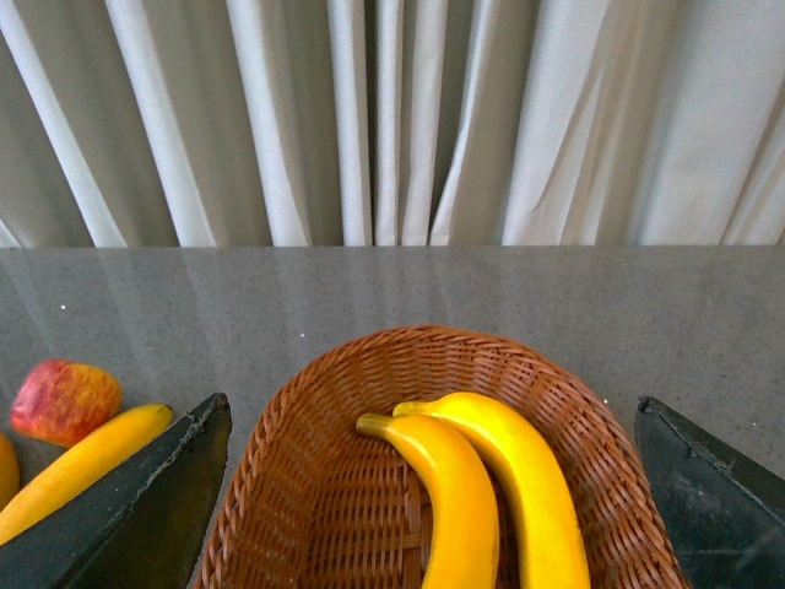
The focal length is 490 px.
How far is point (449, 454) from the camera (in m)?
0.30
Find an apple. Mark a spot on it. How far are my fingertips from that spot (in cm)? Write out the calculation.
Where the fingertips would meet: pixel (430, 409), depth ≈ 10.0 cm
Apple: pixel (66, 398), depth ≈ 35.6 cm
Ahead = object depth − fingertip depth = 35.6 − 10.0 = 25.6 cm
Right of the fingertips ≈ -24.8 cm
Down from the fingertips ≈ 5.0 cm
Total distance = √(ahead² + right² + down²) = √(25.6² + (-24.8)² + 5.0²) = 36.0 cm
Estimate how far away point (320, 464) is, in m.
0.35
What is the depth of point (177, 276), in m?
0.61
